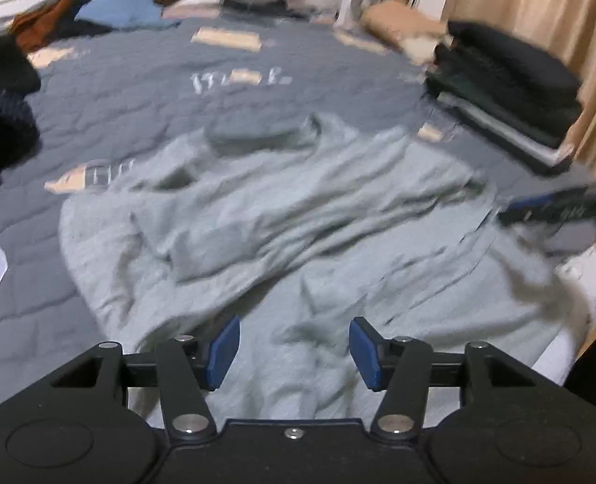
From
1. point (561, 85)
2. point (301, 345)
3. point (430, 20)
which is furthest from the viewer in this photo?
point (430, 20)

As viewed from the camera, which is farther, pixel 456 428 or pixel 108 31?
pixel 108 31

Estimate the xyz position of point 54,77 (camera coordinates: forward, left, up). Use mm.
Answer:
(505, 477, 320)

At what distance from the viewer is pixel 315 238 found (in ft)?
0.98

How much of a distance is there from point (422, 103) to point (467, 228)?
46.3 cm

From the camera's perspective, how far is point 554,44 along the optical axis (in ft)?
3.47

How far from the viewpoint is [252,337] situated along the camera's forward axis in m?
0.23

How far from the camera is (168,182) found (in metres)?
0.29

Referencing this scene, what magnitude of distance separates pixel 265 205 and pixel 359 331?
180 mm

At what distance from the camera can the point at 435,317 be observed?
0.27 meters

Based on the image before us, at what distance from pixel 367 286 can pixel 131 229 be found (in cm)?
18.9

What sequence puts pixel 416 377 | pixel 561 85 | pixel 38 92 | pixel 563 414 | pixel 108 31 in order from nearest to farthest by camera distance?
pixel 563 414 → pixel 416 377 → pixel 38 92 → pixel 561 85 → pixel 108 31

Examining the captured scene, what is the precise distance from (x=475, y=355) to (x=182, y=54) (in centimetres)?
81.5

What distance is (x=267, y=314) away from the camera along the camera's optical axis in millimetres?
243

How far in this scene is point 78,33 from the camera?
2.511 feet

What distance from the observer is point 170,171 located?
11.58 inches

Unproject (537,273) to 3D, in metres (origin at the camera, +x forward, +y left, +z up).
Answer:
(0.351, -0.290, -0.039)

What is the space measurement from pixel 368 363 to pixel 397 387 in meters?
0.04

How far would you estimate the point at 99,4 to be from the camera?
2.604 feet

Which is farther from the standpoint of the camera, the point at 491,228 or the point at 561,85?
the point at 561,85

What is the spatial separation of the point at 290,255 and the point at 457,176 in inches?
10.48

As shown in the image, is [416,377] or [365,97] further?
[365,97]

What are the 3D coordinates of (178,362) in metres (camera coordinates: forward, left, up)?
(0.086, 0.032, -0.032)
